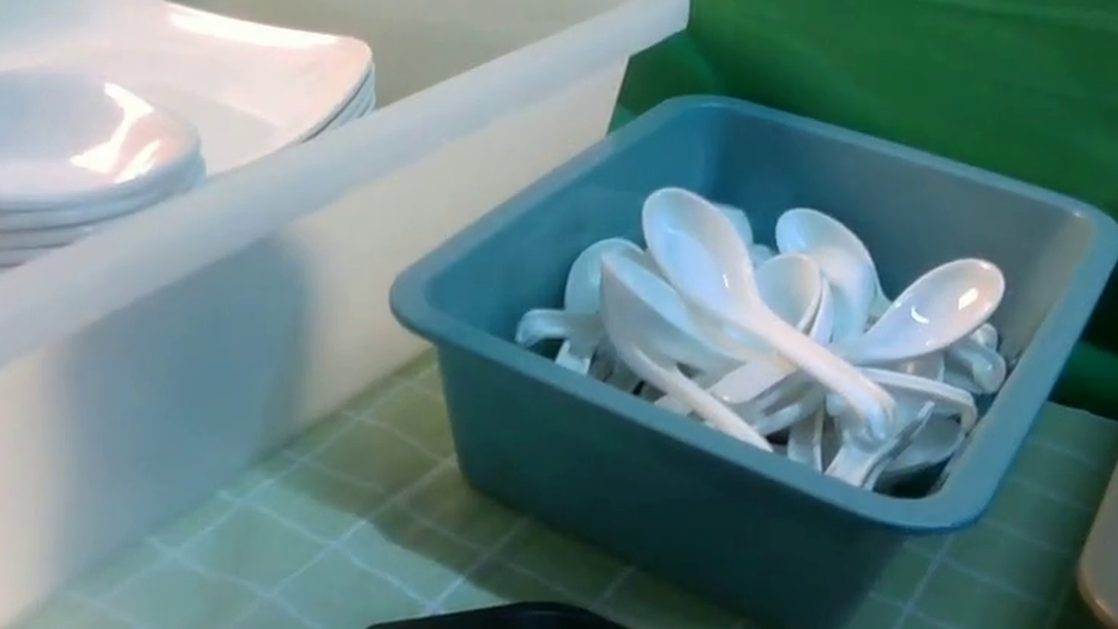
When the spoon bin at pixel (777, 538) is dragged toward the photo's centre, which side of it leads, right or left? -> left
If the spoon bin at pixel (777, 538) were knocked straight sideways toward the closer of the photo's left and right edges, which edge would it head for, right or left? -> right
